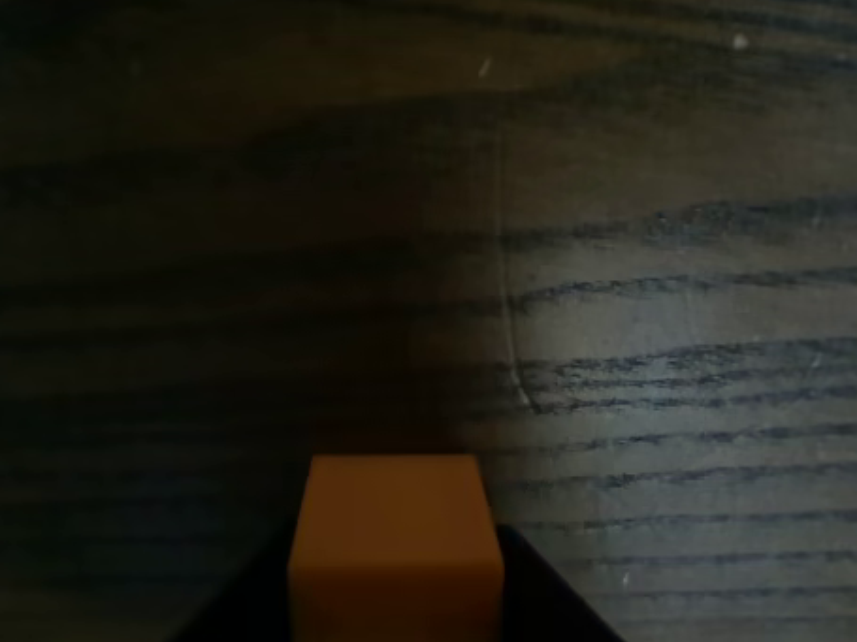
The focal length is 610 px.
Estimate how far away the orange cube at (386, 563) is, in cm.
7.3
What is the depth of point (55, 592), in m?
0.105
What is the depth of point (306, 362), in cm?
9.2
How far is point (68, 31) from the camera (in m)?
0.078
